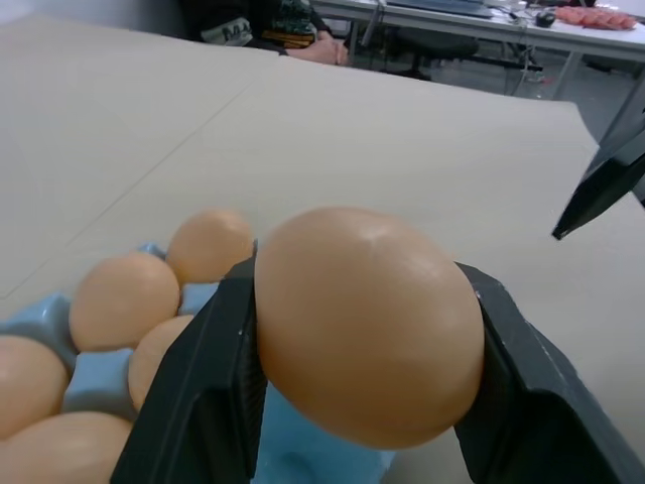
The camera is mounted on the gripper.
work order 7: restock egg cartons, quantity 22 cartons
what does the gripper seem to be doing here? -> picking up or placing an egg
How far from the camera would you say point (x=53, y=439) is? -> 10.7 centimetres
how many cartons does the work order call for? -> it calls for 22 cartons.
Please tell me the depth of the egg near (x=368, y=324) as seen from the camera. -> 6.4 centimetres
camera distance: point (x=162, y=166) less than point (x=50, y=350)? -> No
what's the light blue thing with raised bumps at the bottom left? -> an egg tray
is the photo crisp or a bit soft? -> it's a bit soft and grainy, especially in the background.
